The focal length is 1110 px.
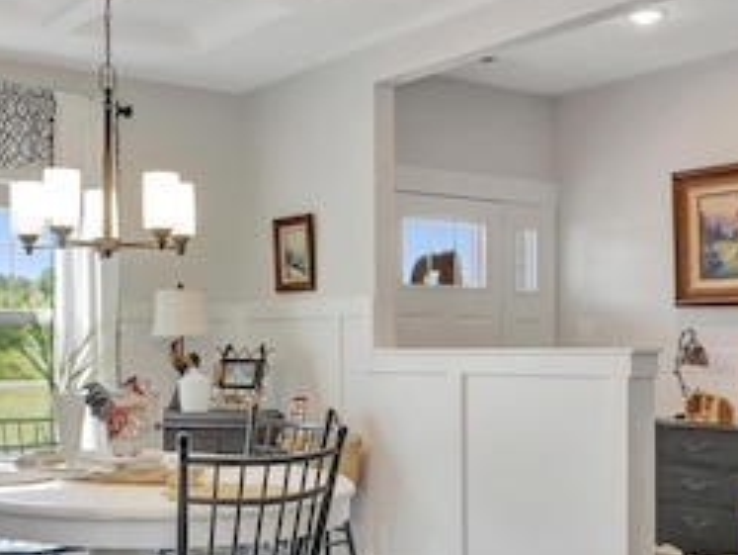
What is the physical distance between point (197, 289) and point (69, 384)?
104cm

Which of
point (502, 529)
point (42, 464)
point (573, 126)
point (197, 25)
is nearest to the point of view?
point (42, 464)

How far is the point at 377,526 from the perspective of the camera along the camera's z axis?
17.3 feet

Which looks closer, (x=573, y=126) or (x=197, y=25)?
(x=197, y=25)

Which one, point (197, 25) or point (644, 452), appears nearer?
point (644, 452)

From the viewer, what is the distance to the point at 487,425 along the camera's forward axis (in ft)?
15.3

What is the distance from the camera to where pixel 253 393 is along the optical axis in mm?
5673

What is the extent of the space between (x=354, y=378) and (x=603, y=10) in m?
2.11

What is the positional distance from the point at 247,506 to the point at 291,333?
9.53ft

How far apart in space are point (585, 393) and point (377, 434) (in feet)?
4.50

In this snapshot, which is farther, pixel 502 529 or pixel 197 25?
pixel 197 25

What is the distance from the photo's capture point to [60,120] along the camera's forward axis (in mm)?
5615

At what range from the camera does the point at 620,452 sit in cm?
405

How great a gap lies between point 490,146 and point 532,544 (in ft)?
9.41

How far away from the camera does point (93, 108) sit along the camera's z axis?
573 centimetres

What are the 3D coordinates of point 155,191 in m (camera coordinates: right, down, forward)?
(-0.67, -0.27, 3.46)

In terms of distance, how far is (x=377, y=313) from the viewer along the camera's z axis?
5352mm

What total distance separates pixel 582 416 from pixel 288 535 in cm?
145

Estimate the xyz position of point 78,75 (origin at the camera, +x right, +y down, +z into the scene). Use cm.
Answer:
(-152, -104, 577)

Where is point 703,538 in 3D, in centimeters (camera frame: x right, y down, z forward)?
(165, 130, 553)

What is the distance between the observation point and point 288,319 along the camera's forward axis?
19.3 ft

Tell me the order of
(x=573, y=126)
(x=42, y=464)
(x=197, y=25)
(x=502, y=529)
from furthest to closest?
(x=573, y=126) > (x=197, y=25) > (x=502, y=529) > (x=42, y=464)

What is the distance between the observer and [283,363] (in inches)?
232
